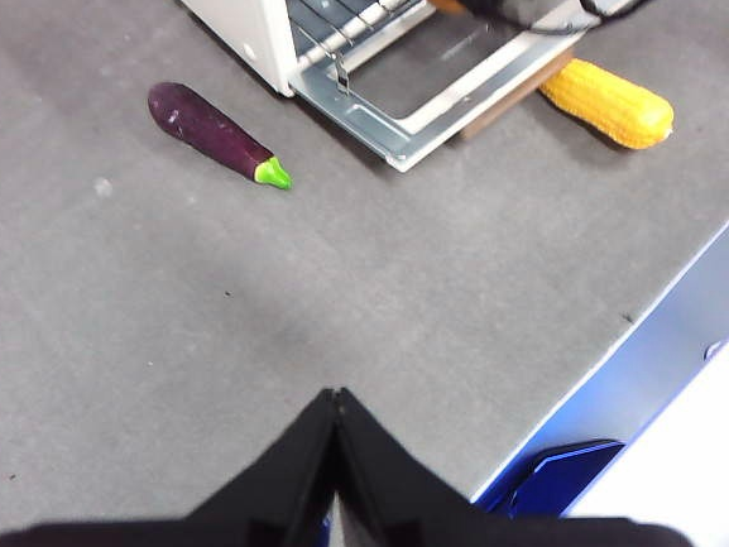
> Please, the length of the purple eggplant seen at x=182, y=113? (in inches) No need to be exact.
around 6 inches
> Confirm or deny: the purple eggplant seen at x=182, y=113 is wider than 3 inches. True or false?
false
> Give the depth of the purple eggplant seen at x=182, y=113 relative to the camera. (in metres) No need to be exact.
around 0.53 metres
